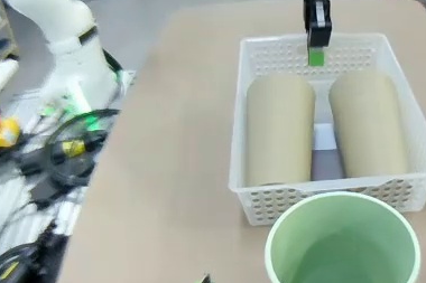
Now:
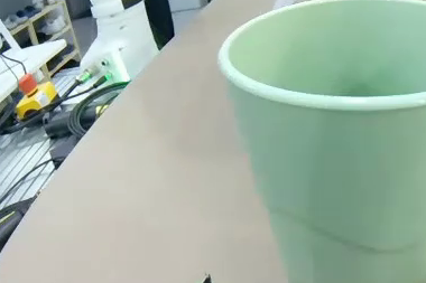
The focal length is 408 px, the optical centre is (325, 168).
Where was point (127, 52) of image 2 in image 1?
[86, 84]
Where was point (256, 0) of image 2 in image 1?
[204, 31]
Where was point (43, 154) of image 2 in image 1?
[19, 193]
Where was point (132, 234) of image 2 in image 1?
out of view
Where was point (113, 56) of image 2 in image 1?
[73, 89]
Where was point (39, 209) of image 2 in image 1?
[69, 282]
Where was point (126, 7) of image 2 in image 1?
[82, 43]
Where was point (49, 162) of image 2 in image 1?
[32, 204]
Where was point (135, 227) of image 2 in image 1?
out of view
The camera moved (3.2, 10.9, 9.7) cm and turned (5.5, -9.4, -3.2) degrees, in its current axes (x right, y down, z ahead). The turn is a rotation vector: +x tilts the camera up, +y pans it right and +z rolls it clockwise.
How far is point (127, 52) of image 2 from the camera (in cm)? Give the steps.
Match in image 1: (86, 84)
Lens distortion: too large to triangulate
Estimated depth ≈ 73.3 cm
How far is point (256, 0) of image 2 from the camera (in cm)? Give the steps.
Match in image 1: (204, 31)
Lens distortion: too large to triangulate
Estimated depth ≈ 72.2 cm
